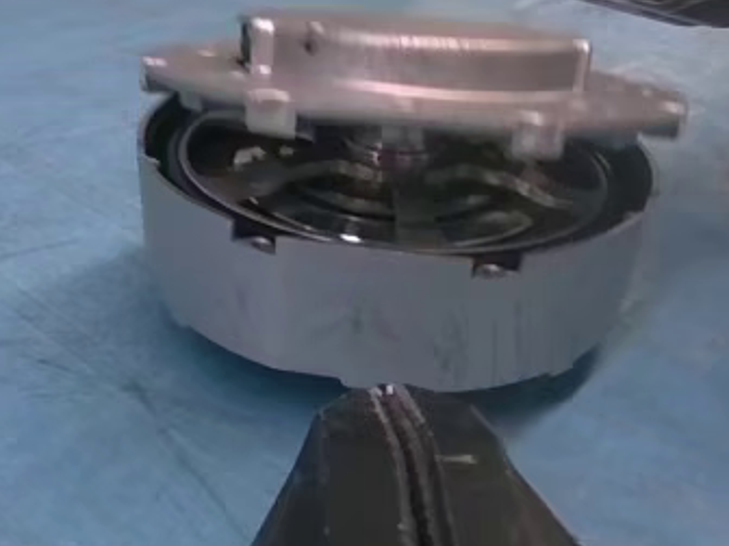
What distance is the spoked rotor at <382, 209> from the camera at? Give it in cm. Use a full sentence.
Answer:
The depth at the spoked rotor at <382, 209> is 13.4 centimeters.
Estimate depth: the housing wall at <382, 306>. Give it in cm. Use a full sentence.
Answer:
The housing wall at <382, 306> appears at a camera distance of 12.9 centimeters.
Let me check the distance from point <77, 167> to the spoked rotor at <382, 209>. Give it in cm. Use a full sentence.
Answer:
Point <77, 167> and the spoked rotor at <382, 209> sit about 11.7 centimeters from each other.
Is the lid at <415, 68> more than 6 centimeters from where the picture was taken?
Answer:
yes
